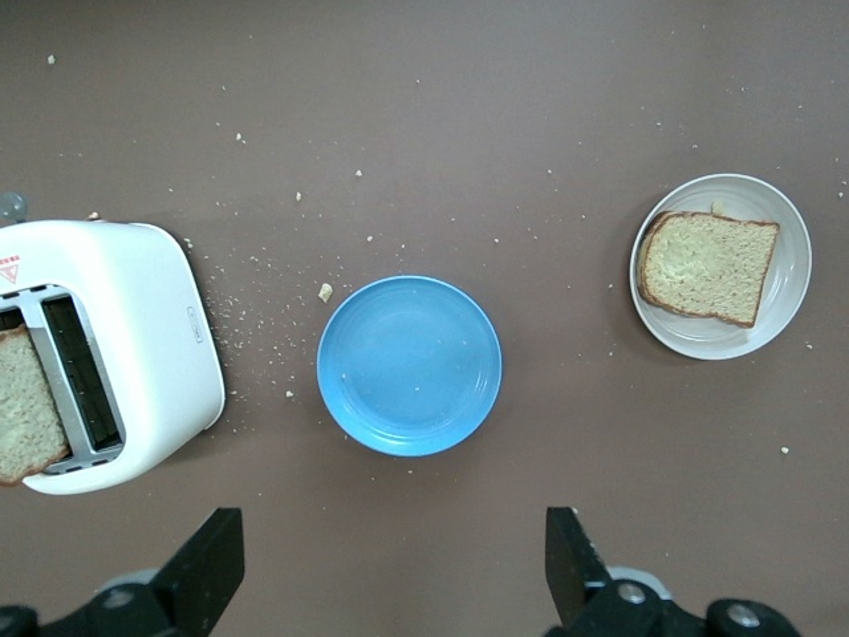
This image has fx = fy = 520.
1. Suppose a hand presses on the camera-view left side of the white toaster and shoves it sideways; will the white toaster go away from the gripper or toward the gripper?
toward the gripper
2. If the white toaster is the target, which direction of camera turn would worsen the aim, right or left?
right
